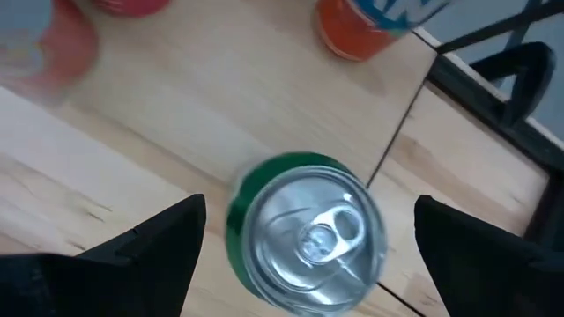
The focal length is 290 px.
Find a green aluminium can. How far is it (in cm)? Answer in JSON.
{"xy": [306, 245], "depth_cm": 15.6}
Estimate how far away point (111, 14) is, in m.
0.197
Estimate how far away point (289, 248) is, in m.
0.155
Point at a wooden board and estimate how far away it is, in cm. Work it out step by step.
Position in the image: (218, 77)
Edge pixels: (75, 91), (415, 91)
Size in the image = 415 - 75 = 340 px
Actual size ~ 26.6 cm
Depth = focal length * actual size / size in the image = 290 * 26.6 / 340 = 22.7 cm
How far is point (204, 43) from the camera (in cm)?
21.3
